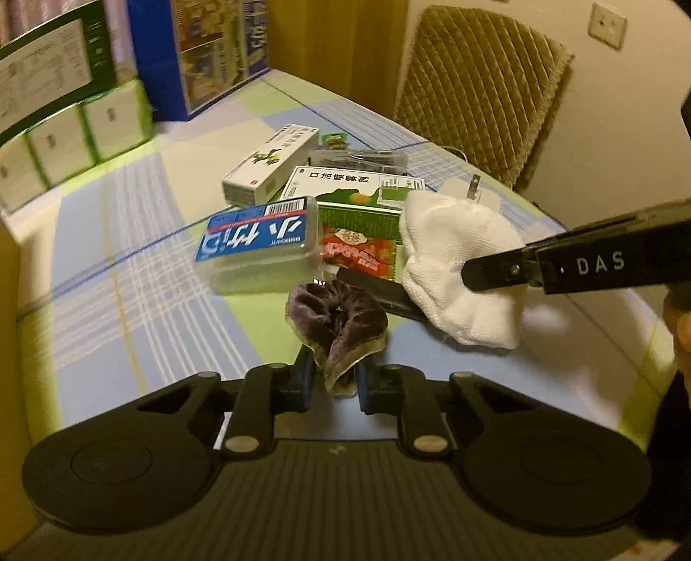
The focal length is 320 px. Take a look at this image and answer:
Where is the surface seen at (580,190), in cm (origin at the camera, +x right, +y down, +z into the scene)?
(60.5, -20.8, 61.6)

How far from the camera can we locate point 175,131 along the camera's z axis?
15.02 inches

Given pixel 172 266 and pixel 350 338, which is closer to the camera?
pixel 350 338

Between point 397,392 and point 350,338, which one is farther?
point 350,338

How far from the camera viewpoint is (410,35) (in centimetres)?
74.7

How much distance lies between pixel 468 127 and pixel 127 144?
742 mm

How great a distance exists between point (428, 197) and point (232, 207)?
0.575 feet

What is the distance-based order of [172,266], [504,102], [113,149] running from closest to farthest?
[172,266]
[113,149]
[504,102]

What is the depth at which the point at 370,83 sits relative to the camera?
32.93 inches

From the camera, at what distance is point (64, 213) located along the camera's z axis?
269 mm

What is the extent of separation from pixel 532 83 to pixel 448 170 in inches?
18.15

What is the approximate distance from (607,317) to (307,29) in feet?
2.581

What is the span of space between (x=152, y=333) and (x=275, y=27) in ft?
2.240

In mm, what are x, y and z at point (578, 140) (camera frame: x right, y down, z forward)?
(574, -317, 562)

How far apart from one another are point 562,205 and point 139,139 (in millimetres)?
914

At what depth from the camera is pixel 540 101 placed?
20.66 inches

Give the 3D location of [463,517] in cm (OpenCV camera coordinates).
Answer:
(2.1, 4.0, 3.9)

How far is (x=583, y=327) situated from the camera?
204mm

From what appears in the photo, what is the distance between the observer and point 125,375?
168mm

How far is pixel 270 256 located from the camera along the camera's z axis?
0.193 m

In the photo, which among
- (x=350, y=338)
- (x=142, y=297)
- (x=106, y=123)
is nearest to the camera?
(x=350, y=338)

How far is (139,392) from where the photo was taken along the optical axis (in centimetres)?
16.2
